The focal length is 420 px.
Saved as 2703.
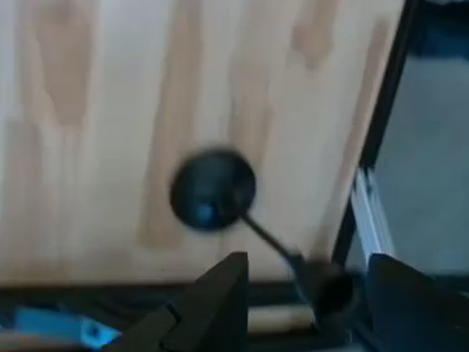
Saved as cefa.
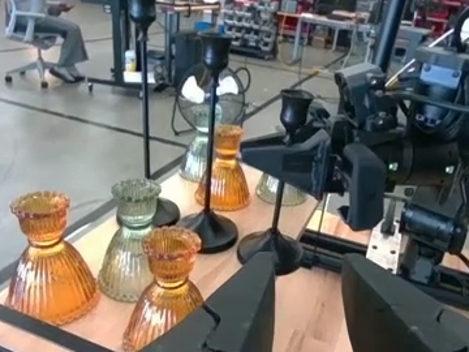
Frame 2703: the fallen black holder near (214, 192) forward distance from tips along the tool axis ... 199 millimetres
